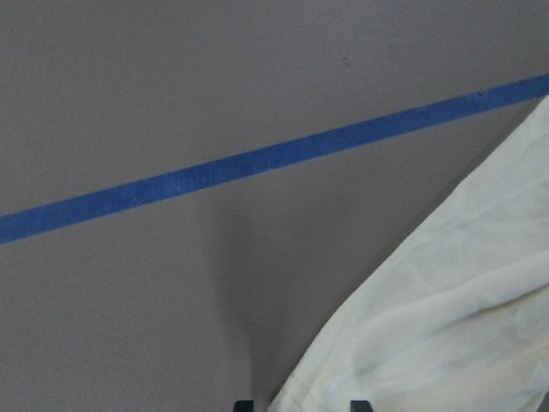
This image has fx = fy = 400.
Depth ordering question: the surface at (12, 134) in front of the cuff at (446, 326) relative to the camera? Yes
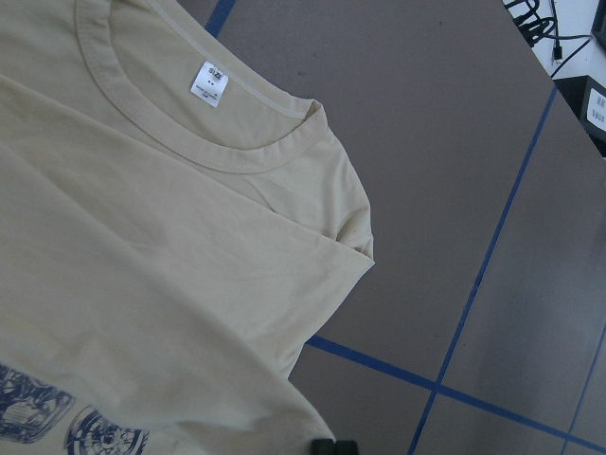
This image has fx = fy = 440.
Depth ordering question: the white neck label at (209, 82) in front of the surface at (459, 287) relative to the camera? Yes
